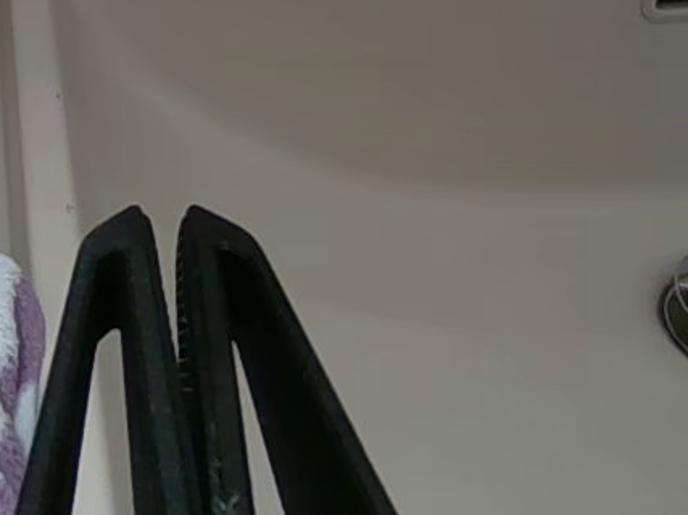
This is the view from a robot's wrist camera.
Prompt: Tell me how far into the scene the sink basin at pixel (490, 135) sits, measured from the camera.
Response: 490mm

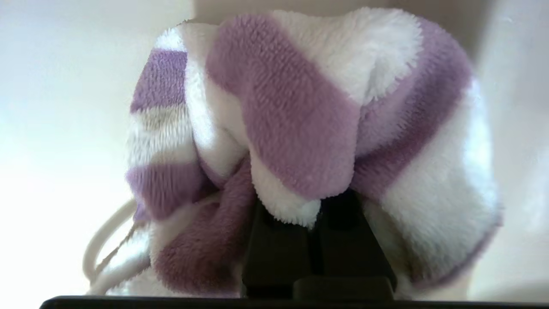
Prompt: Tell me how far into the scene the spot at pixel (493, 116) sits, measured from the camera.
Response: 205mm

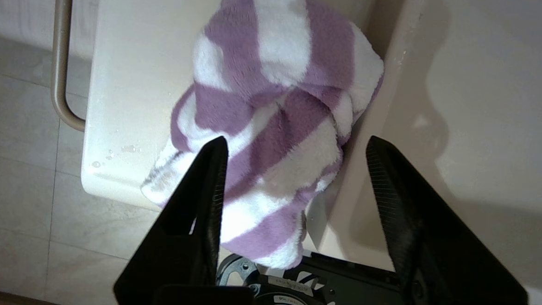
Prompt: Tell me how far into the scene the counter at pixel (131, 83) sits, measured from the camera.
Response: 255mm

